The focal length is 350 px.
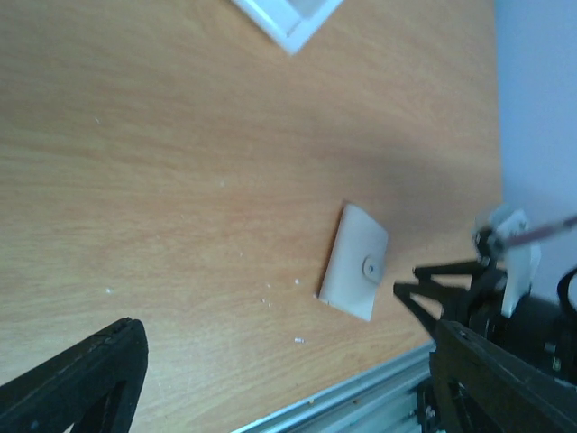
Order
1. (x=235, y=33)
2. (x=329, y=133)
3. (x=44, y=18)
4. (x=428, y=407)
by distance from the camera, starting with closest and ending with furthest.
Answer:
(x=44, y=18) < (x=235, y=33) < (x=329, y=133) < (x=428, y=407)

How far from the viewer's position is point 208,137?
0.279 m

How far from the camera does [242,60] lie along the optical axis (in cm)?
30.4

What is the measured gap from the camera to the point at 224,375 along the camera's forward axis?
280 mm

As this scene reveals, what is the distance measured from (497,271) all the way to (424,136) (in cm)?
26.2

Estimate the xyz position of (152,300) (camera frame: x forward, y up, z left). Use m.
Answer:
(0.246, -0.061, 0.093)

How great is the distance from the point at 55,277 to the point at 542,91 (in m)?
0.856

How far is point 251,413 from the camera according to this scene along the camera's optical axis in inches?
11.61

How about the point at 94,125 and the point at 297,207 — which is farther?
the point at 297,207

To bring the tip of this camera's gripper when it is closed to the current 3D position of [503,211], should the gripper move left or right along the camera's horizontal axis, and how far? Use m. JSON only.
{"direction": "right", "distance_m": 0.173}

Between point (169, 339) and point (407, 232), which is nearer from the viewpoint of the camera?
point (169, 339)

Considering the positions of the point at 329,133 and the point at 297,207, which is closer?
the point at 297,207

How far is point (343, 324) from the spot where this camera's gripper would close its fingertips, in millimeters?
296

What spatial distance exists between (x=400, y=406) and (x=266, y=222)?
306 millimetres

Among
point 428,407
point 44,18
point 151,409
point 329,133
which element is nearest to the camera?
point 44,18

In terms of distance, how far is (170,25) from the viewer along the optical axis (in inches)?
10.32

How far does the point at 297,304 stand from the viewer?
333mm

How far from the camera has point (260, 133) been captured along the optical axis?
1.025 ft

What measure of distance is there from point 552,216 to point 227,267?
68.6 centimetres

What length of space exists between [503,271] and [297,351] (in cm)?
19.3

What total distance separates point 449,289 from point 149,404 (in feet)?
0.823

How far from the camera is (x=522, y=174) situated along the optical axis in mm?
713

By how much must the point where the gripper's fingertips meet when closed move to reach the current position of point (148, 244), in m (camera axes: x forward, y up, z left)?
(0.150, 0.013, 0.096)

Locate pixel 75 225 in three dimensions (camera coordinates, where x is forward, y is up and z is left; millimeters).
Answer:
(217, -7, 130)

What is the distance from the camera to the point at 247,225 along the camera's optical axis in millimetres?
300

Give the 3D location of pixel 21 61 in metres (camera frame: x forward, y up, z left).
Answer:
(0.202, 0.088, 0.153)

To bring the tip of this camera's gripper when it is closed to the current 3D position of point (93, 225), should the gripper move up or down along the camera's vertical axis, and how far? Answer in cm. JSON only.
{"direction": "up", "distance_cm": 2.7}
